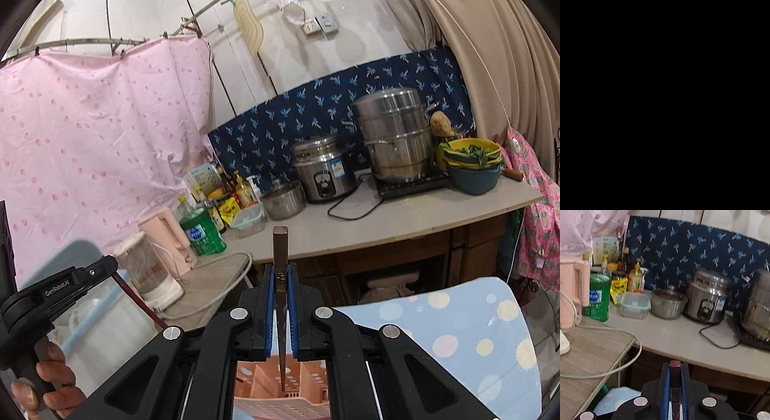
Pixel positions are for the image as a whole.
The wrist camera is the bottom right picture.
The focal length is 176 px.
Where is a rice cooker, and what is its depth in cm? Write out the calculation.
Position in the image: (707, 296)
Endpoints: (699, 322), (714, 272)
Size in the image = √((714 − 699)² + (322 − 272)²) = 52 px
Real size ≈ 26.5 cm
Depth = focal length × real size ÷ size in the image = 176 × 26.5 ÷ 52 = 89.7 cm
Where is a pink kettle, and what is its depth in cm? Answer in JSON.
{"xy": [571, 290], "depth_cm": 51.2}
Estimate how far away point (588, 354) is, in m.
0.475
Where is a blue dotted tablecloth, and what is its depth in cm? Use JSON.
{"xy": [614, 401], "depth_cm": 43.0}
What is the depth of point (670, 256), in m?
1.091
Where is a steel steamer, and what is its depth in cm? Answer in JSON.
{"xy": [769, 304], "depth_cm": 72.6}
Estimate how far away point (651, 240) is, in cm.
106.1
